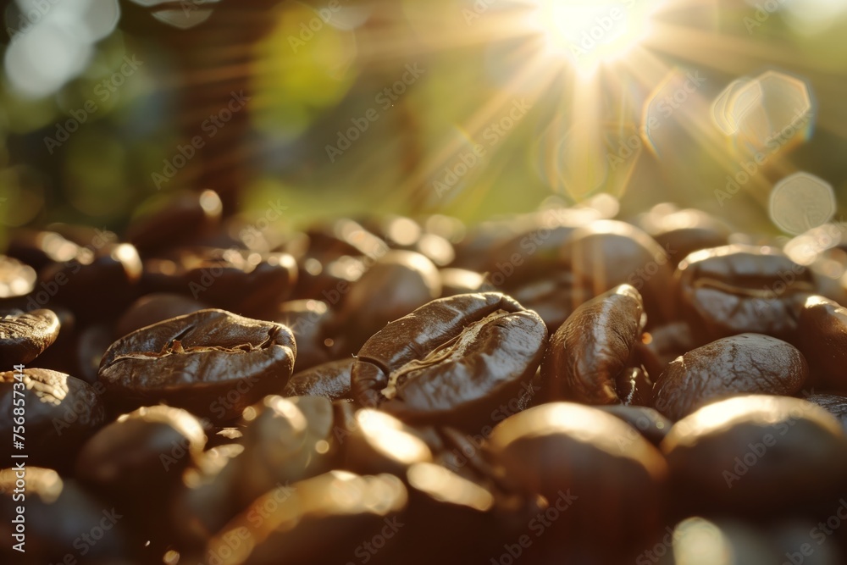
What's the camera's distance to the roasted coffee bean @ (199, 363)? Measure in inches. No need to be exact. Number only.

2

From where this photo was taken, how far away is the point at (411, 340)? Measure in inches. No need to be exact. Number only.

2

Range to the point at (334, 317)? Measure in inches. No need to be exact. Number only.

2

